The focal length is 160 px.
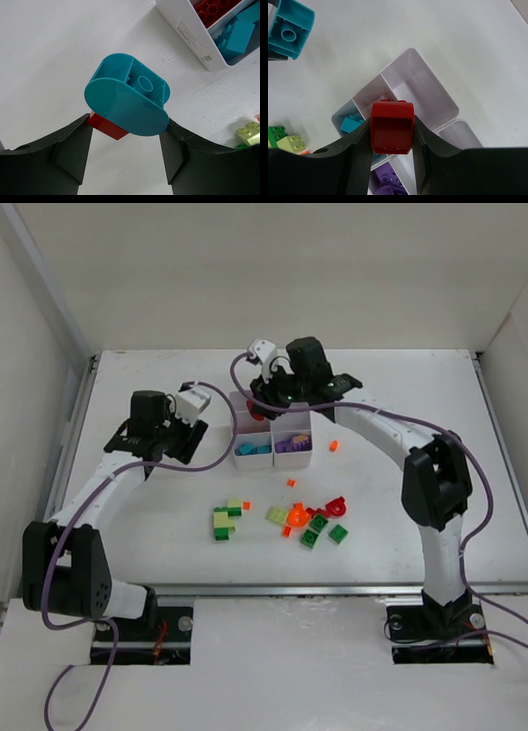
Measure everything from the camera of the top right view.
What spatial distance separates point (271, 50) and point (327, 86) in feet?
0.472

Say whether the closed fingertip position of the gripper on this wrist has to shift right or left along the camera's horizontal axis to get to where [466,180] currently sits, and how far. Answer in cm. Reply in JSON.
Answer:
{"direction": "right", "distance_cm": 2.0}

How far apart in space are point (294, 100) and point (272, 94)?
0.153ft

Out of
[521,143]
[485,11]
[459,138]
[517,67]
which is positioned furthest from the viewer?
[485,11]

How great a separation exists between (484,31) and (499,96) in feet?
0.444

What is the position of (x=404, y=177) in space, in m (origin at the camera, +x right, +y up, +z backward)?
(0.008, -0.110, -0.222)

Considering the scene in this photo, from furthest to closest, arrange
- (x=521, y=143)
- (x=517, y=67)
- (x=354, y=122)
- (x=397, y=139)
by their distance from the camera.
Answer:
1. (x=517, y=67)
2. (x=521, y=143)
3. (x=354, y=122)
4. (x=397, y=139)

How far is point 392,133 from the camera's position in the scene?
120 millimetres

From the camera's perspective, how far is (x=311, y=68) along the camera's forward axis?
12.67 inches

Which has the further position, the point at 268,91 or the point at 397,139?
the point at 268,91

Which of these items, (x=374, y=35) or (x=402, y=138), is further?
(x=374, y=35)

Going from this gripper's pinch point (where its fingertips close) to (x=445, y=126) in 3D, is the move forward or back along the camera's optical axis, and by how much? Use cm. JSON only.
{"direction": "forward", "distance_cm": 2.5}

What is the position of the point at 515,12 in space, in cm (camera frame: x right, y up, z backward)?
(24.2, 17.9, -33.0)

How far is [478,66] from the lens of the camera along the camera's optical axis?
31.4cm

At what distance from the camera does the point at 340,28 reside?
33.5 cm

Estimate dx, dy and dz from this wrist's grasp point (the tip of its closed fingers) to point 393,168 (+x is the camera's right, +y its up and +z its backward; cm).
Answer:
(-0.2, -7.0, -5.5)

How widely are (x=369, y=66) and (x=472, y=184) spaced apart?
0.308 metres

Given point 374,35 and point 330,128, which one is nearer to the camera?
point 330,128

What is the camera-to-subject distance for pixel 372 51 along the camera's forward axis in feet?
1.064

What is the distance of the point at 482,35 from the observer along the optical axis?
1.064 ft

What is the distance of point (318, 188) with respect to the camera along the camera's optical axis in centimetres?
5.0

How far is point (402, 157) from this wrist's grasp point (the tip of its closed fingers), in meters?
0.163

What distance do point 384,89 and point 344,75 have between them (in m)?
0.098

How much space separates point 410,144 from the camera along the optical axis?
121mm

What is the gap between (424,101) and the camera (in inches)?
11.72

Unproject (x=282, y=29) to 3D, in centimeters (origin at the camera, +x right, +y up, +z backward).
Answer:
(-11.7, 7.0, -16.0)

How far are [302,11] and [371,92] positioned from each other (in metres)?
0.130
